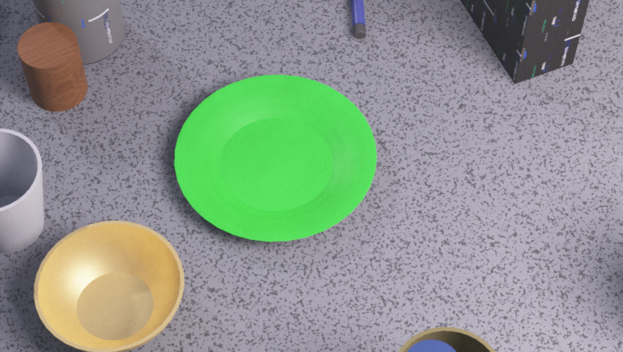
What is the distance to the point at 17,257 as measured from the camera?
1.076m

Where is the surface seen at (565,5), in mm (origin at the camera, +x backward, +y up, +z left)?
(-1103, 142, -211)

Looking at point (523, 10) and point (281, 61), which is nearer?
point (523, 10)

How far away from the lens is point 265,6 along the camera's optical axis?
122.2cm

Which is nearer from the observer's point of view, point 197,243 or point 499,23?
point 197,243

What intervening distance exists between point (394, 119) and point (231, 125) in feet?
0.466

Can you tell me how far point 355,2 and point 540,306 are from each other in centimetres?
33.7

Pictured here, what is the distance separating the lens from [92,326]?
3.399ft

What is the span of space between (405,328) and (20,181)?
0.336 m

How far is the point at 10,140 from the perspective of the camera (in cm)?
105.2

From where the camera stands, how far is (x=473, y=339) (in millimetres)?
916

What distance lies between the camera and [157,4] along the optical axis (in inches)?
48.16

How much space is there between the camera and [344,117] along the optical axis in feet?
3.723

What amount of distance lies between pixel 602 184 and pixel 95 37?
0.453 m

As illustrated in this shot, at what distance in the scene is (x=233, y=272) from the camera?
106.7 centimetres

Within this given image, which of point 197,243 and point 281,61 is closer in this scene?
point 197,243

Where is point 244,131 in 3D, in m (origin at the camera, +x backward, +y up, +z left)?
(-1.139, 0.038, 0.058)
